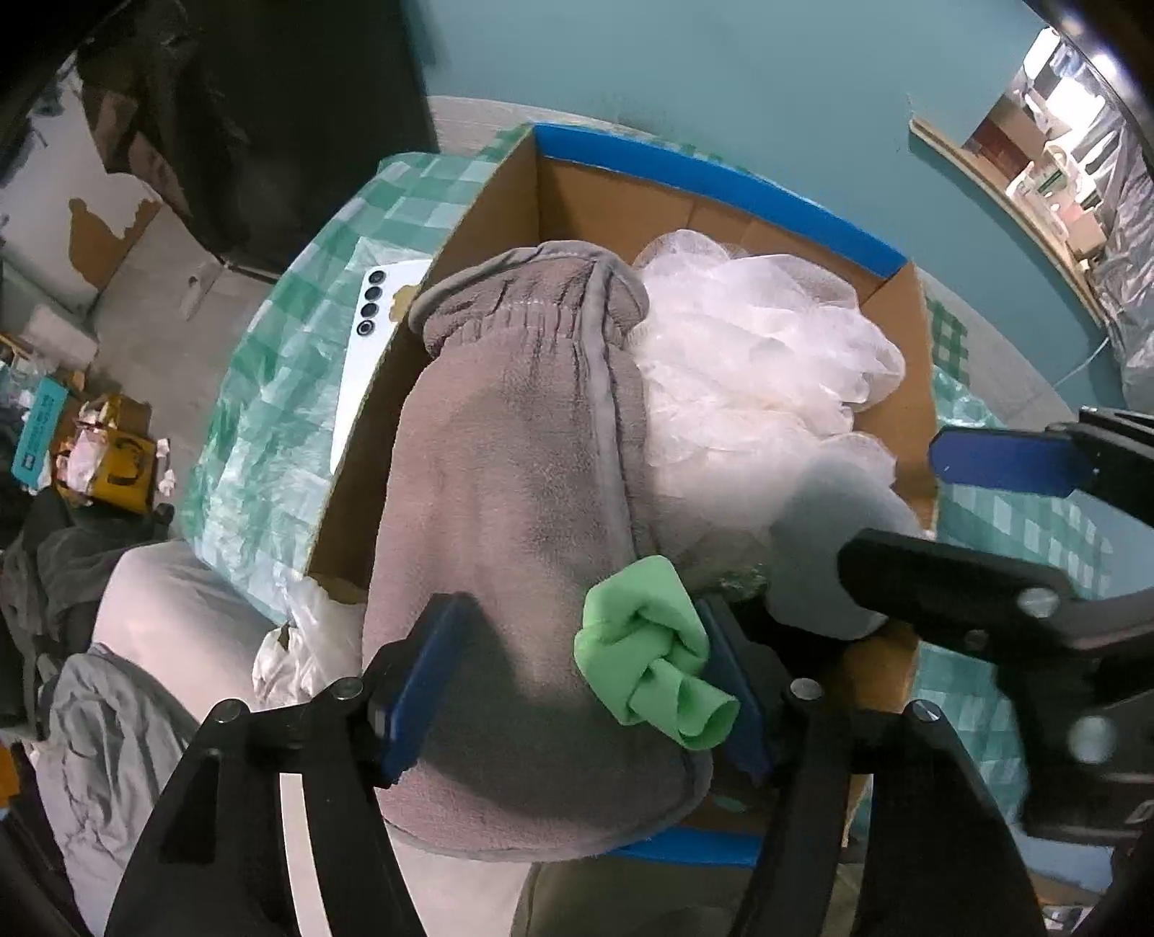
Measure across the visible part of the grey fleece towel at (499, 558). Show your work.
True size ~ 8.4 cm
Endpoints: (373, 576), (650, 538)
Size in pixels = sqrt((650 - 373)**2 + (576 - 538)**2) = 280 px
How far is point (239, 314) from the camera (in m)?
1.021
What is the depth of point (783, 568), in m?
0.129
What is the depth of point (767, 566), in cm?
13.6
